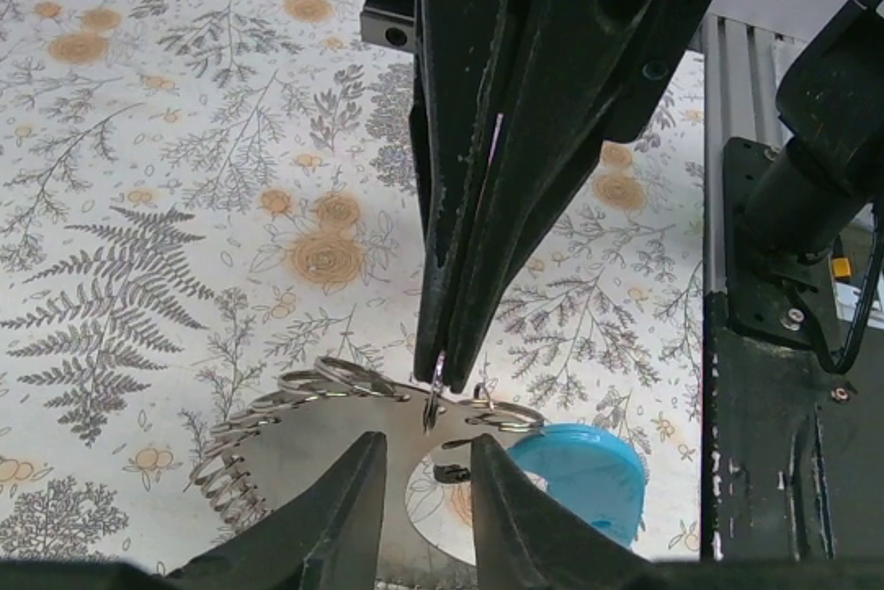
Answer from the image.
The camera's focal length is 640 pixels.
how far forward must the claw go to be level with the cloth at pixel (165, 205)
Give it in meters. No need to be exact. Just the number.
0.24
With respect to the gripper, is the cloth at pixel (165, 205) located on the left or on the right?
left
